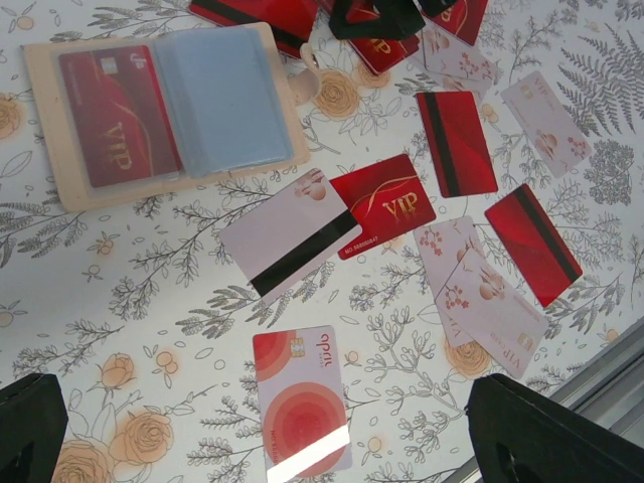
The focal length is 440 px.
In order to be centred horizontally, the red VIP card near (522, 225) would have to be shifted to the left.
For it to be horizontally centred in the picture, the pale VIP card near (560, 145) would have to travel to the left.
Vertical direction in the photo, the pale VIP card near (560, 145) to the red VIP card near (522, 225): down.
